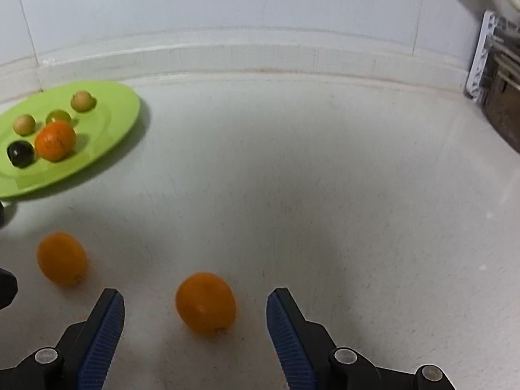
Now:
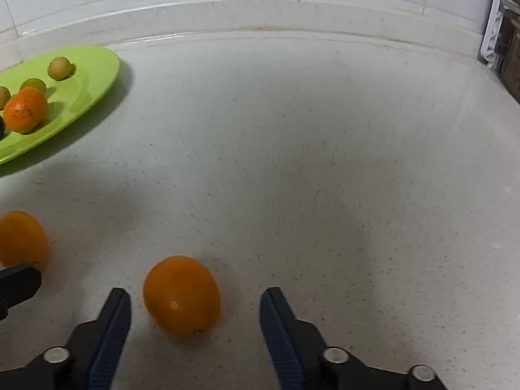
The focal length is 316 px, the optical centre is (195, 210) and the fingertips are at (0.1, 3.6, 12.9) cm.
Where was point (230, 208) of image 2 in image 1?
[239, 235]
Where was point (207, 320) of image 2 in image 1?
[225, 322]
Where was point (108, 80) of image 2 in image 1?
[131, 118]
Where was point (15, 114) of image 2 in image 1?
[47, 144]
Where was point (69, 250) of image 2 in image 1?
[104, 268]
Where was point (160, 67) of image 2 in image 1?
[174, 106]
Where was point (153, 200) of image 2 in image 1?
[174, 228]
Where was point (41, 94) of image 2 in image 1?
[70, 127]
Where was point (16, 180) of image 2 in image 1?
[49, 204]
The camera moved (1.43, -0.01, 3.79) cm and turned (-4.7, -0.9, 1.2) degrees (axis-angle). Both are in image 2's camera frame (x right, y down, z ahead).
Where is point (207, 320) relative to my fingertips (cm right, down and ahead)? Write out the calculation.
Same point in image 1: (225, 322)
Lens distortion: too large to triangulate
Depth ≈ 11.6 cm
Right of the camera ≈ 0.5 cm
Down from the camera ≈ 4.2 cm
From the fingertips = (right, down, depth) - fingertips = (0.5, 4.2, 11.6) - (0.1, 3.6, 12.9) = (0.4, 0.6, -1.3) cm
If I closed now, would that point be between the fingertips? yes
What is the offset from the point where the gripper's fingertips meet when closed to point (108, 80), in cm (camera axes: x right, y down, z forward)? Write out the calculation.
Same point in image 1: (131, 118)
Lens distortion: too large to triangulate
Depth ≈ 25.1 cm
Right of the camera ≈ -7.5 cm
Down from the camera ≈ -11.2 cm
From the fingertips = (right, down, depth) - fingertips = (-7.5, -11.2, 25.1) - (0.1, 3.6, 12.9) = (-7.6, -14.8, 12.2) cm
If I closed now, would that point be between the fingertips? no
